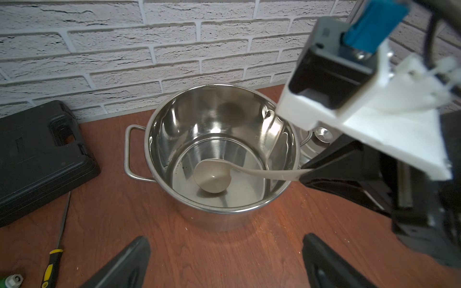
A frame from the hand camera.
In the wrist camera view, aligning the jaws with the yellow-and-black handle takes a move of 30.2 cm left and 22.0 cm down.
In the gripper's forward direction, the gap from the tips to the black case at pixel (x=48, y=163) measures 21.8 cm.
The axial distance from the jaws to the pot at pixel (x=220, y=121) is 33.9 cm.
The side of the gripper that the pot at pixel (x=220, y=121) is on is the left.
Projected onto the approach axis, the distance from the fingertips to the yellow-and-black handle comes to 9.0 cm.
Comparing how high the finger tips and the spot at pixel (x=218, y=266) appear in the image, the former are higher.
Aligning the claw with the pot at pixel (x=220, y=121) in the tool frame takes 1.8 cm left and 4.4 cm down.
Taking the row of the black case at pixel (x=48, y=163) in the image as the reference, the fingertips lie below it.
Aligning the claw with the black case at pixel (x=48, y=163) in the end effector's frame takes 36.3 cm left and 8.6 cm down.
